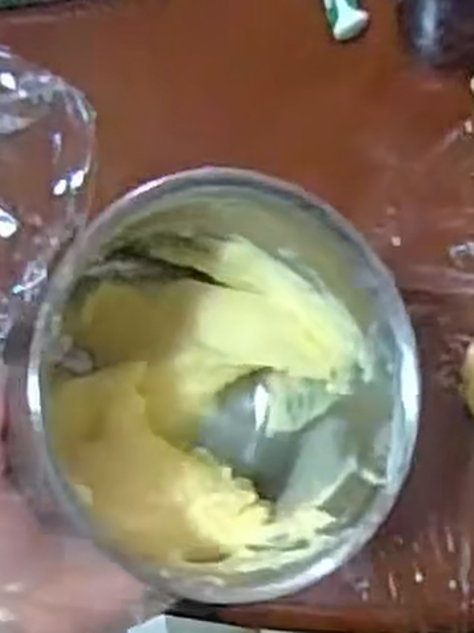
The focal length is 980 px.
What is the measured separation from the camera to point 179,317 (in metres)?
0.38

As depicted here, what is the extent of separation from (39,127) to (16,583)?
27.2 cm

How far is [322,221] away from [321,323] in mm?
42

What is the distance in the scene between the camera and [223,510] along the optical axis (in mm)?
353

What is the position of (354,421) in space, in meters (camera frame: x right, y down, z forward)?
(0.043, 0.039, 0.364)

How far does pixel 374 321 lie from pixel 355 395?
3.2 centimetres

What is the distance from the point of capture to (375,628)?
0.49 meters

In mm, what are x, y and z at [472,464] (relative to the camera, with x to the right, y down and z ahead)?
(119, 75, 496)

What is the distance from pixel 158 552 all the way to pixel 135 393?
0.207ft

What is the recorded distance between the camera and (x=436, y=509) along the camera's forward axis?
496 millimetres

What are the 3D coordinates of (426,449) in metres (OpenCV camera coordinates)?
(0.097, 0.068, 0.499)

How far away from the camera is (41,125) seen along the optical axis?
54.9cm

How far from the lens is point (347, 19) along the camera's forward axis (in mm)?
542

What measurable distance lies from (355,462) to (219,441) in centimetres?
8.5

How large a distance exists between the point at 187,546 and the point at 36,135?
290 mm

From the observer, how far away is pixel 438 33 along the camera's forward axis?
0.53 meters

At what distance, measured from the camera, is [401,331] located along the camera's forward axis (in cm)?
34.5

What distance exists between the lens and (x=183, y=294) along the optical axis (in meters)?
0.39
